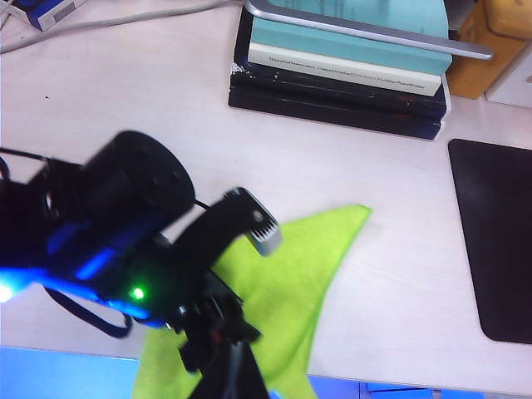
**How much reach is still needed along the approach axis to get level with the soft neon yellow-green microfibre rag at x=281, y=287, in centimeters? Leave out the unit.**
23.1

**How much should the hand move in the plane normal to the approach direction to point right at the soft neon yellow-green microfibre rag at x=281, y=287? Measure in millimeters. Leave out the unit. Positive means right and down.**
15, 209

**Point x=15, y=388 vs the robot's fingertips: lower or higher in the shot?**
lower

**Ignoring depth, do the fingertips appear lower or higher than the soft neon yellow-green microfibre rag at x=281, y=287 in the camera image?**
lower

